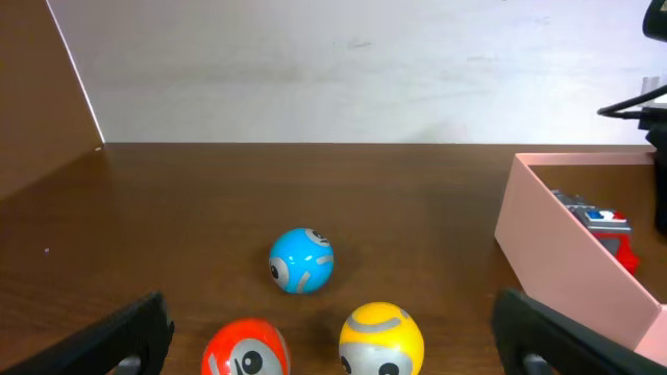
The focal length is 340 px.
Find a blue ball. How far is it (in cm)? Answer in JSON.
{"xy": [302, 251], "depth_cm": 29.4}
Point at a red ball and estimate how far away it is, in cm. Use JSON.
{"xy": [246, 350], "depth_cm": 20.8}
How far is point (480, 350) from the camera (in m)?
0.264
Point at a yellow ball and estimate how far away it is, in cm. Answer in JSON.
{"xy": [380, 344], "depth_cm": 21.4}
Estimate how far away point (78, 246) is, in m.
0.399
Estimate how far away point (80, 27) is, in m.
0.584
